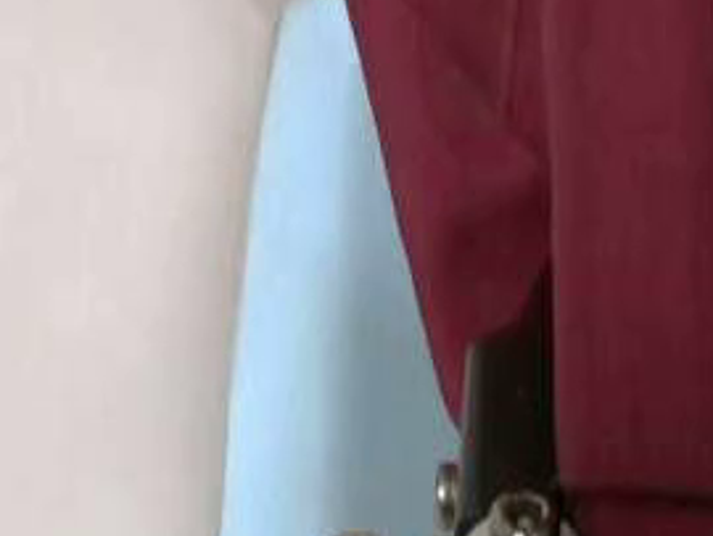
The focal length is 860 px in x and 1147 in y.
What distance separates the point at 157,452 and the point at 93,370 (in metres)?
0.066

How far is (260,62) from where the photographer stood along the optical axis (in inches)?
35.30

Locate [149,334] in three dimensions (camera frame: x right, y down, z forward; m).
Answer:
(-0.155, 0.040, 0.697)

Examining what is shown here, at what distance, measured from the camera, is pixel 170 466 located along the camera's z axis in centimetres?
67.5

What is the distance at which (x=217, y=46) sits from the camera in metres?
0.854

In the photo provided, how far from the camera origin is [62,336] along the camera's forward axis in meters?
0.632

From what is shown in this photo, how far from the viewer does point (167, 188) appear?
756mm

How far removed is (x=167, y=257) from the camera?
73.5 centimetres

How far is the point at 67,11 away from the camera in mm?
718

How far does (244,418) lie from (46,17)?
270 millimetres

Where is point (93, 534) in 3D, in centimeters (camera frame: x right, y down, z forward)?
(-17.2, 13.6, 60.7)

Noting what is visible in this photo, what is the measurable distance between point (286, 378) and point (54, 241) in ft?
0.591

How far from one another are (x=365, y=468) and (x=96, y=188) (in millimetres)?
260

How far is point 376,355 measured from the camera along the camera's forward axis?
2.375 ft

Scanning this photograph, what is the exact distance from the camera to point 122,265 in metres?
0.695

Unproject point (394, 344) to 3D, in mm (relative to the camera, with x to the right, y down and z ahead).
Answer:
(36, 51, 744)

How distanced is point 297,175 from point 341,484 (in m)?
0.220

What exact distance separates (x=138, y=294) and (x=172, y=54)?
18.9 cm
